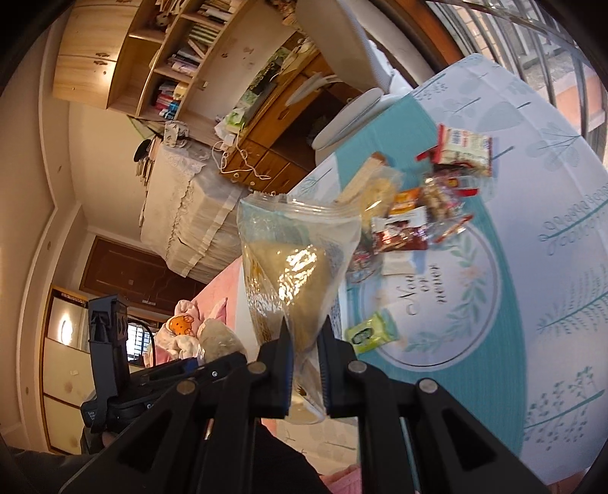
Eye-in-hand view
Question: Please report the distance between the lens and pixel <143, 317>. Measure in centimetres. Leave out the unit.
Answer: 259.2

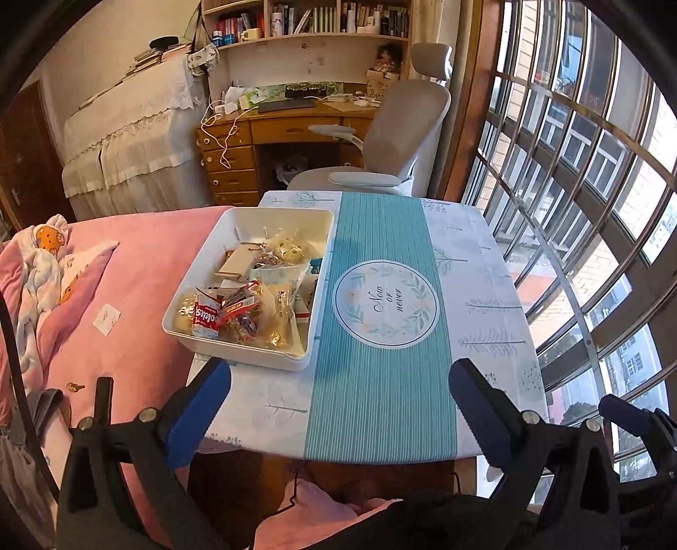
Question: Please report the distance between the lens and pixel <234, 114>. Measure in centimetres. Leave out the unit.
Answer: 117.2

